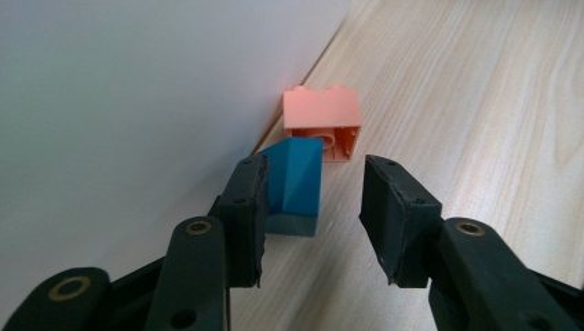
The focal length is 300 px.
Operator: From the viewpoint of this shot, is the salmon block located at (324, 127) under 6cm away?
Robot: no
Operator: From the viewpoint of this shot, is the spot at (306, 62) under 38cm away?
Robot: yes
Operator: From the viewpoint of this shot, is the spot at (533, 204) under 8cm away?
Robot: no
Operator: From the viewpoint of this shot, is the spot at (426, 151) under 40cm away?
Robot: yes
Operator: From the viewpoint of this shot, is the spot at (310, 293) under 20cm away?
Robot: yes
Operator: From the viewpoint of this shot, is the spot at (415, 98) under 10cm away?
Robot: no
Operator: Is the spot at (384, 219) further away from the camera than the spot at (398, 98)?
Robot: no
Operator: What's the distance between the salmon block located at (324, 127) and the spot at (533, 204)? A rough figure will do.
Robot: It comes to 10cm.
